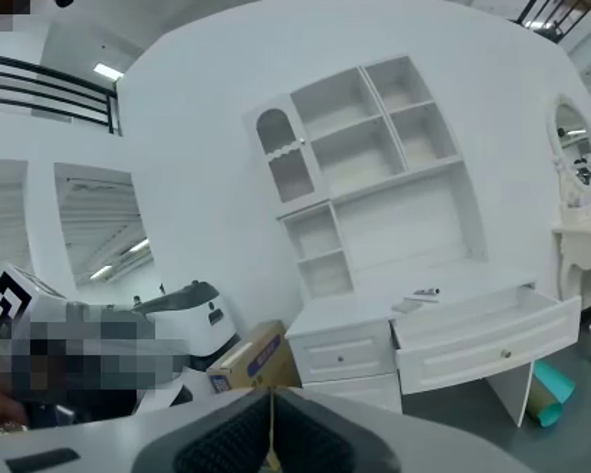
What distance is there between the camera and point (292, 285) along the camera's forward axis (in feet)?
4.65

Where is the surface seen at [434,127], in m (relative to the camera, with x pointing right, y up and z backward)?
(0.762, 0.617, -1.080)

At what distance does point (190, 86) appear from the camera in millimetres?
1621

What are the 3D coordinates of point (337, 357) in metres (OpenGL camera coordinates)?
(0.172, -0.461, -0.757)

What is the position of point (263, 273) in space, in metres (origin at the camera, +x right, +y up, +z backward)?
(-0.218, -0.257, -1.476)

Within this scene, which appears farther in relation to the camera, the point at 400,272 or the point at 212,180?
the point at 212,180

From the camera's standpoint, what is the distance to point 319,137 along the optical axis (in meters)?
1.12

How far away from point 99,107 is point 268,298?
2.85 meters

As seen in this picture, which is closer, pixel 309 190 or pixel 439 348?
pixel 439 348

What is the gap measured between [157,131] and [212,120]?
2.092ft

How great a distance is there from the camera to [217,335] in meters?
1.15

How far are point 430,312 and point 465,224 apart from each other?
72.2cm

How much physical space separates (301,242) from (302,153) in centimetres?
54.8

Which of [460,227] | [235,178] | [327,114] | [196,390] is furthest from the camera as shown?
[235,178]

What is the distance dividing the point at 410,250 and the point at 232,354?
115.8 cm

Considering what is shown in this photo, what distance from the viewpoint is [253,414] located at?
0.08 metres

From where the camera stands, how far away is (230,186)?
1.53 metres

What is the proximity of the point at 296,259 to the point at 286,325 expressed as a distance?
0.56 meters

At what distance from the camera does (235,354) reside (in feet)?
3.10

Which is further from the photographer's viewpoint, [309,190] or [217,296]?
[217,296]

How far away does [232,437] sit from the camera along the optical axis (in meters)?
0.06

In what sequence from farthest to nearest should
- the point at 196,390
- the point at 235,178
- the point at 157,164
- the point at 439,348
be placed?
the point at 157,164 → the point at 235,178 → the point at 196,390 → the point at 439,348

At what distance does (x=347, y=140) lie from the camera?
124.0 cm
